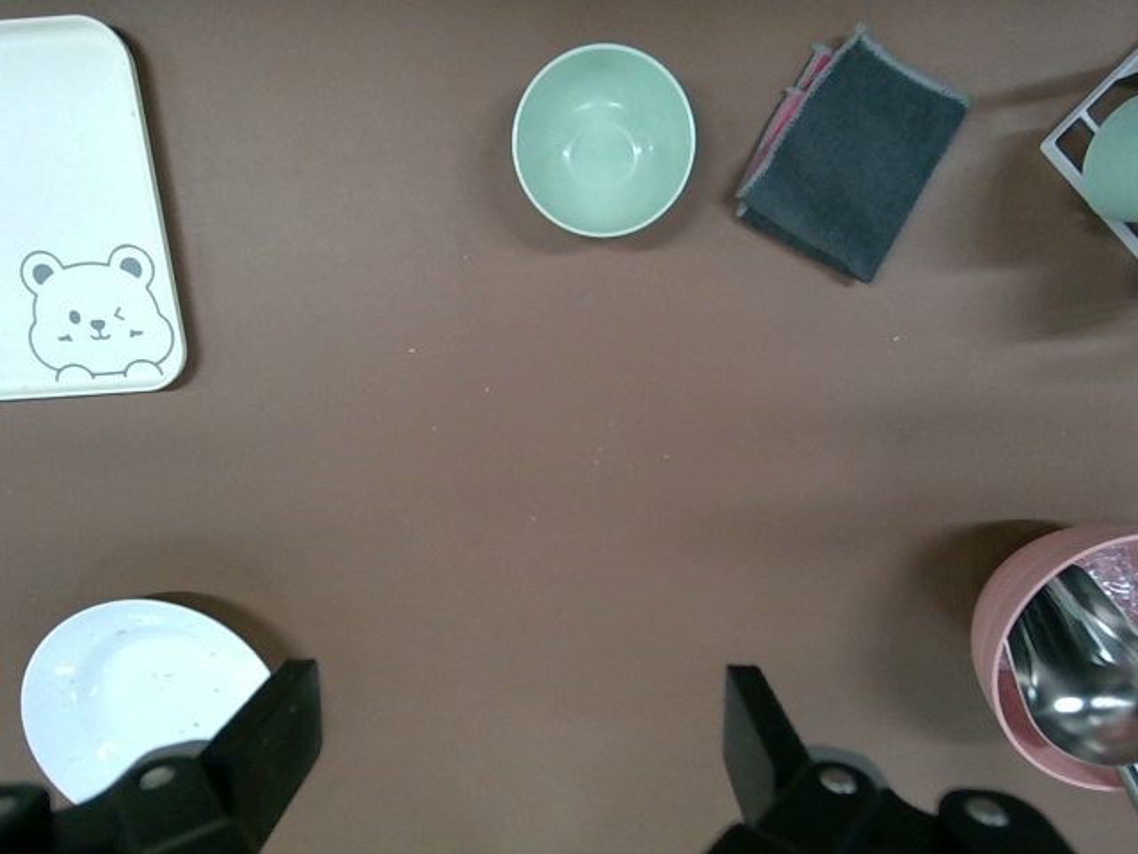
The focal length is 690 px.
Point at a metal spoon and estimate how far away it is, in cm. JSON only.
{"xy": [1073, 644], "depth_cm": 51.0}
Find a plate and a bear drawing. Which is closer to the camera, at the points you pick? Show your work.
Plate: at (136, 676), depth ~ 59.3 cm
Bear drawing: at (100, 324), depth ~ 53.4 cm
Comparison: 53.4 < 59.3
Answer: bear drawing
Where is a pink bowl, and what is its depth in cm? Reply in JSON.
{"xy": [1021, 577], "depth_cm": 48.7}
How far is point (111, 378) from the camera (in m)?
0.543
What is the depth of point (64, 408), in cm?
55.3
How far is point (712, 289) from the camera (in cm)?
52.1
